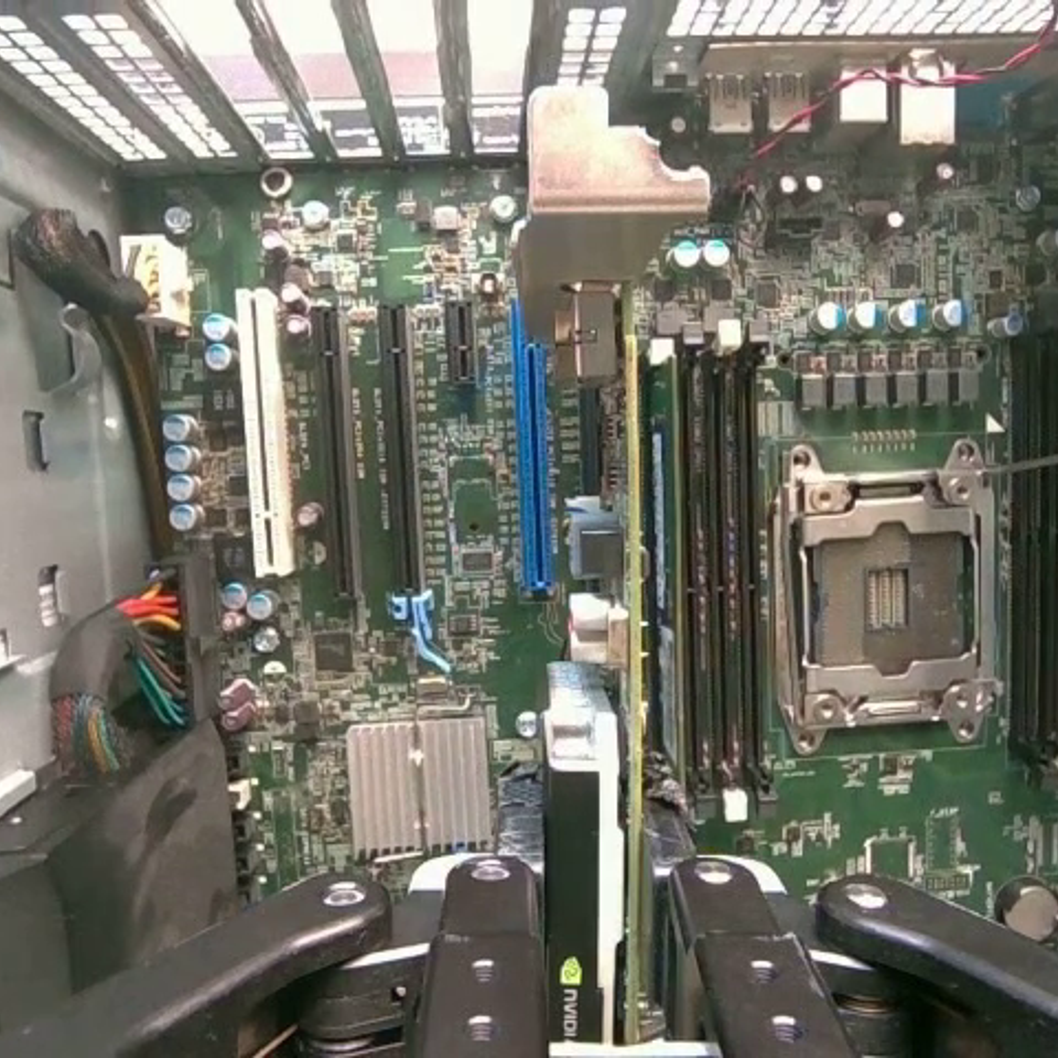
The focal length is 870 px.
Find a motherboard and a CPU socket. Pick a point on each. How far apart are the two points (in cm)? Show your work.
Motherboard: at (878, 704), depth ≈ 28.8 cm
CPU socket: at (882, 556), depth ≈ 28.5 cm
Difference in the image plane ≈ 4.9 cm
Depth difference = 28.8 - 28.5 = 0.3 cm
Straight-line distance = sqrt(difference in the image plane^2 + depth difference^2) = sqrt(4.9^2 + 0.3^2) = 4.9 cm
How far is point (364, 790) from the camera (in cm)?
27.9
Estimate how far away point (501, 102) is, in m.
0.226
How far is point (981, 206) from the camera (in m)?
0.280
